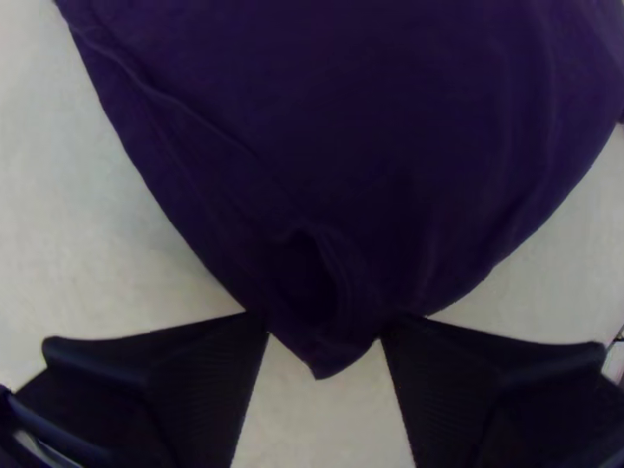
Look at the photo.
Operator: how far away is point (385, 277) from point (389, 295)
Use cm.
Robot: Around 0.9cm.
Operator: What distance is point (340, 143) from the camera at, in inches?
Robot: Around 4.6in.
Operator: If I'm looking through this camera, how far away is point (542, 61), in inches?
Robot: Around 4.8in.
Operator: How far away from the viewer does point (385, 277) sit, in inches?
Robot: Around 5.1in.
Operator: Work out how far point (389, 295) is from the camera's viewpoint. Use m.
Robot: Around 0.130m.
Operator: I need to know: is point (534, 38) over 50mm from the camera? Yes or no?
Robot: Yes.
